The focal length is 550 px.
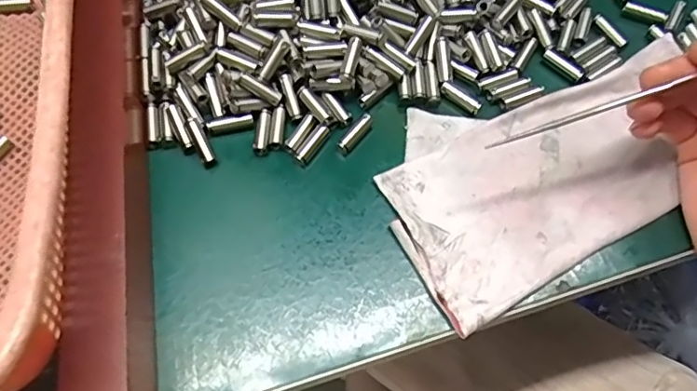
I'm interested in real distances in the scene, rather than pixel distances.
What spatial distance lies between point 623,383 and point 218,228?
302 millimetres

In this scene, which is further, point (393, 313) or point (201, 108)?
point (201, 108)

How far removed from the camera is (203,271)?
267 millimetres

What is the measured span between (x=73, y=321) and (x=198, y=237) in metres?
0.072

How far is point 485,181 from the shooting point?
28.4 cm

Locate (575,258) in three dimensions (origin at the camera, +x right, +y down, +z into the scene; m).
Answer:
(0.106, 0.029, 0.259)

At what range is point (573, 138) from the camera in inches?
11.33

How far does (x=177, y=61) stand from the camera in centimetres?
29.7

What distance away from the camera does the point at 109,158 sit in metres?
0.250

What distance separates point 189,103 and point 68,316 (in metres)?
0.126

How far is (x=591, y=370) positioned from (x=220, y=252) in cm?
28.0

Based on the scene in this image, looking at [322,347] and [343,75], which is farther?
[343,75]

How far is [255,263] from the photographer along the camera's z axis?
268 millimetres

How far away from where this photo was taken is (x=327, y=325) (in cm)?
25.4

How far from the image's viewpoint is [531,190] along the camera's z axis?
28.1 centimetres

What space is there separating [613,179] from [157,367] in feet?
0.782

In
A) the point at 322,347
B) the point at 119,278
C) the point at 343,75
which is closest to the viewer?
the point at 119,278

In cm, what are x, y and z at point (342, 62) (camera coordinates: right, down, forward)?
(-0.3, -7.0, 29.4)

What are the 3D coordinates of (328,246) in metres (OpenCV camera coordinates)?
(-0.010, 0.025, 0.270)

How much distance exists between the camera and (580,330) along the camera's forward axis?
0.407 metres

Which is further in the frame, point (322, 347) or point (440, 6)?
point (440, 6)

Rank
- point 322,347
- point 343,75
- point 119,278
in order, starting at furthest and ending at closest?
point 343,75
point 322,347
point 119,278

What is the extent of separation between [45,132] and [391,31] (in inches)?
7.09
